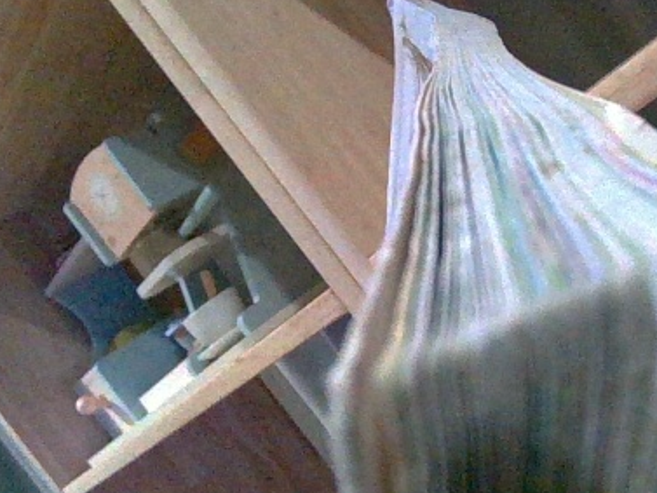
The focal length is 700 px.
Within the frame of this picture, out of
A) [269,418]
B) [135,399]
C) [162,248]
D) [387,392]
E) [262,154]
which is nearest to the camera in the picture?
[387,392]

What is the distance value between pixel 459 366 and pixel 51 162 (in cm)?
85.6

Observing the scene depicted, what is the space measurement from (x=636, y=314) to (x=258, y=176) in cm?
34.7

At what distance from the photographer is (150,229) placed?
0.621m

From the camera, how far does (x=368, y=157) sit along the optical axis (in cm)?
41.9

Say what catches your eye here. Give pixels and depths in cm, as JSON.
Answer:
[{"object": "paperback", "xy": [551, 347], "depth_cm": 6.2}]

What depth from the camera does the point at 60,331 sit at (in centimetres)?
87.4

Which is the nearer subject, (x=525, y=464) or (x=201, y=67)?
(x=525, y=464)

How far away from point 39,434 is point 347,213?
23.07 inches

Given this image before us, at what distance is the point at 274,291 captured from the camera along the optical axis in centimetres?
58.7

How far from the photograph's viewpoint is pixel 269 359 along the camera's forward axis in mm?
464

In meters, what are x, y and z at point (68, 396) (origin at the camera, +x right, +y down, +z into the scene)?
(-0.299, 0.174, 0.844)

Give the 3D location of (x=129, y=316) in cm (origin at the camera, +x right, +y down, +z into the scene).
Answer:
(-23.4, 8.3, 86.0)

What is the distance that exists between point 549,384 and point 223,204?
1.832 ft

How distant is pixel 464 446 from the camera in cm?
6.3

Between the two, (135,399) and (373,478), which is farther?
(135,399)

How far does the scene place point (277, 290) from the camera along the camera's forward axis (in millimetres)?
588

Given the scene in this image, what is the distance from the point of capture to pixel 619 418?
6.3 cm
